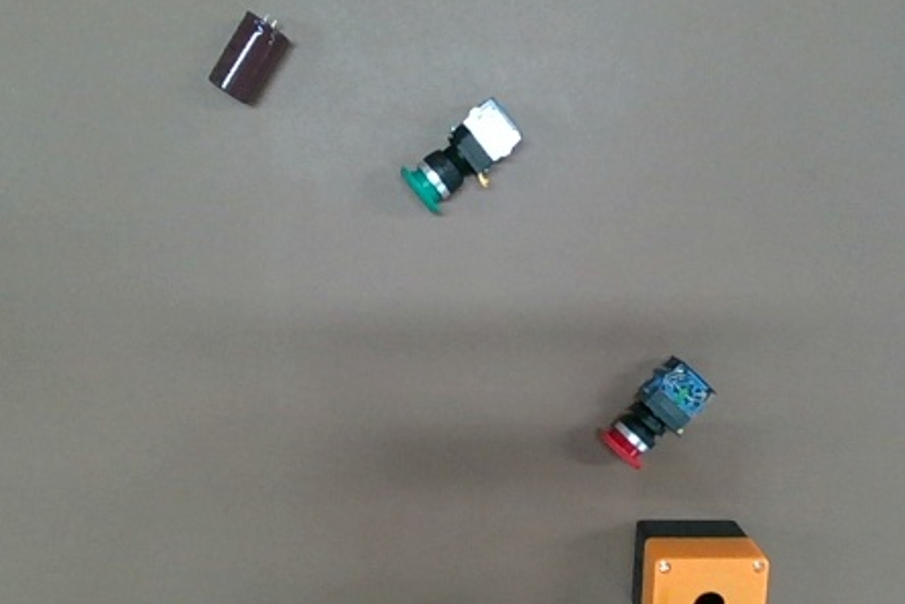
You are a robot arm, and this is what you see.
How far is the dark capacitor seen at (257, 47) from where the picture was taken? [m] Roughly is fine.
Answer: 0.50 m
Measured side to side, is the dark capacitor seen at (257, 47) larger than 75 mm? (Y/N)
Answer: N
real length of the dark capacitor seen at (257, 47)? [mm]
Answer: 53 mm
